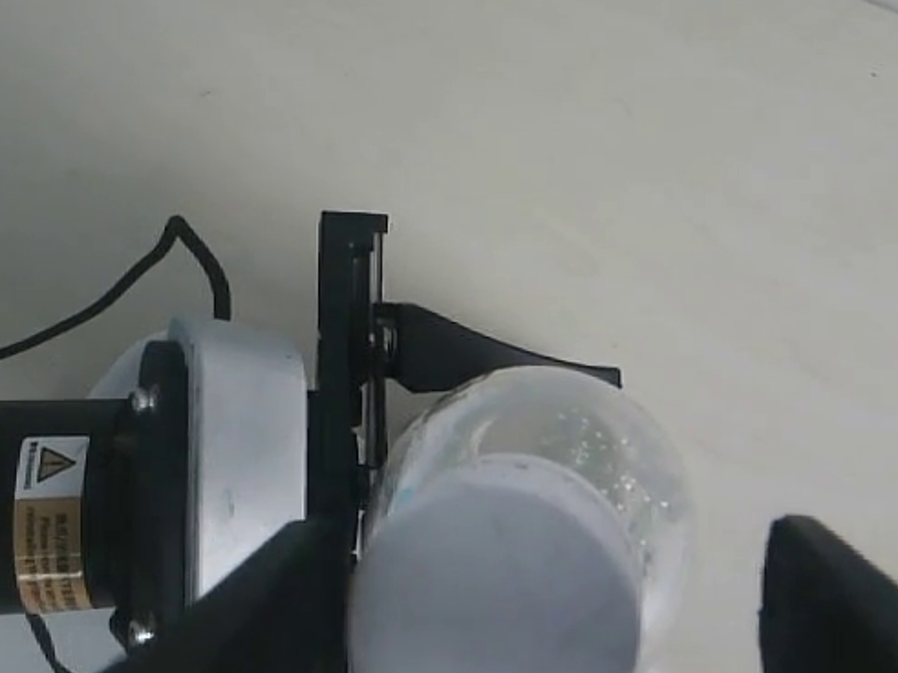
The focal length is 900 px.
Should the hand be moved left or right to match up with the label?
[1] left [2] right
1
How far is the label beyond where the jaws currently end, along the gripper axis?
[1] 5.7 centimeters [2] 9.3 centimeters
2
